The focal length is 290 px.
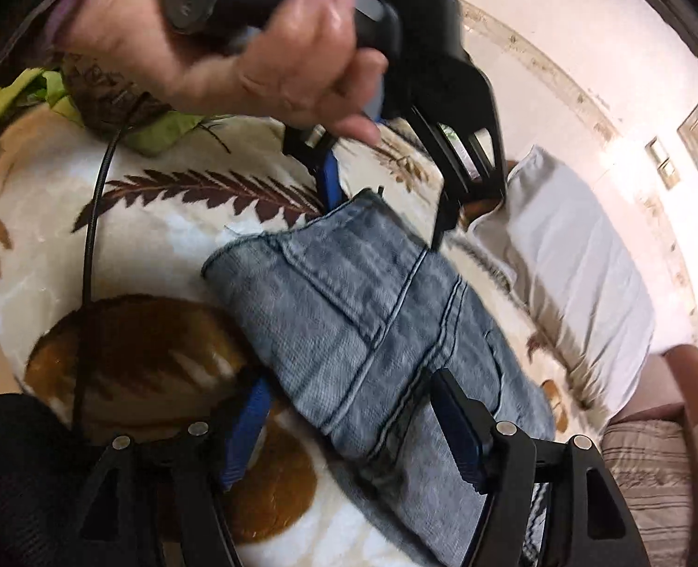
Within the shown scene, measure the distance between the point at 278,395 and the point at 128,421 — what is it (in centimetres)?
6.9

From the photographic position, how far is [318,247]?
148 millimetres

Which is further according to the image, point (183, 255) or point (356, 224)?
point (356, 224)

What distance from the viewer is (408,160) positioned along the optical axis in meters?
0.450

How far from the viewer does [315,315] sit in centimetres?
12.3

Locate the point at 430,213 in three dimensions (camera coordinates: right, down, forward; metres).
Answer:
(0.121, -0.104, 0.404)

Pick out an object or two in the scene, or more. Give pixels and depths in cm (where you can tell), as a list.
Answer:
- black cable (93, 209)
- grey-white pillow (572, 274): 43.5 cm

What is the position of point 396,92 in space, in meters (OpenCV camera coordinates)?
(0.024, -0.097, 0.121)

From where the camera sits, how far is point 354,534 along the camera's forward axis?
0.097 metres

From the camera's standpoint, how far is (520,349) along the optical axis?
0.369m

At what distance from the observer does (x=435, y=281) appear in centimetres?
18.6

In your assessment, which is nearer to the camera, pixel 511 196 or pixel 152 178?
pixel 152 178

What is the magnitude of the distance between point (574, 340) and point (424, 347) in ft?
1.645

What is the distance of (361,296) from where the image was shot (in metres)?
0.142

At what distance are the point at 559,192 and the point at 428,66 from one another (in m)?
0.551

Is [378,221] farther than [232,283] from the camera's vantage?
Yes

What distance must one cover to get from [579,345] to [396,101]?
57.2cm

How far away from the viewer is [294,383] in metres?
0.106
